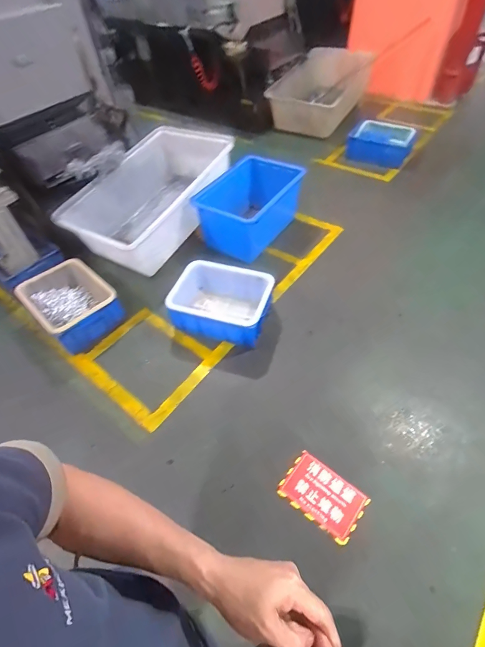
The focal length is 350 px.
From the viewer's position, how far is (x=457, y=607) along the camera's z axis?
1060 millimetres

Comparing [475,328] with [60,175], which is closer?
[475,328]

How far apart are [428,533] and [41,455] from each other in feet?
4.380

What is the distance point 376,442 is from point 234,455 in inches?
22.88

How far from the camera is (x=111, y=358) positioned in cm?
167.9

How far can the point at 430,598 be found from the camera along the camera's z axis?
108.7cm

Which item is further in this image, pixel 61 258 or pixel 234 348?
pixel 61 258

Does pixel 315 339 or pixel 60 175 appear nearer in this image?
pixel 315 339

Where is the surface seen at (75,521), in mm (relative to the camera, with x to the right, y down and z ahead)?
(-187, 221, 388)

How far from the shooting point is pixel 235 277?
181.1 cm

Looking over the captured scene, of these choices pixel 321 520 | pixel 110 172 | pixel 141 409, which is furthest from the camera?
pixel 110 172

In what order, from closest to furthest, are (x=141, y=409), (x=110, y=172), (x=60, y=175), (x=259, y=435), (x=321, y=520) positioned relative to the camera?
(x=321, y=520)
(x=259, y=435)
(x=141, y=409)
(x=60, y=175)
(x=110, y=172)

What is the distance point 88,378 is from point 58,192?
3.689ft

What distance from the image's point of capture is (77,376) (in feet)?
5.205

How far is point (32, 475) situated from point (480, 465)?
5.020 feet

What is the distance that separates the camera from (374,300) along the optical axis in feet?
5.691

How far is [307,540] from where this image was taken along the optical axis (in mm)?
1220

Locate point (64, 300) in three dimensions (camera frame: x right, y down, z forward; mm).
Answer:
(-948, -124, 1847)

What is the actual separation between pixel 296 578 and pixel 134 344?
1498 mm

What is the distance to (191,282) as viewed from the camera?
1834 mm

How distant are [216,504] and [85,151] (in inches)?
76.56

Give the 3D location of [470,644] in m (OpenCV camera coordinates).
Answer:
(0.658, 0.927, 1.002)

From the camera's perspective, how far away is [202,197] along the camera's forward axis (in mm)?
2072
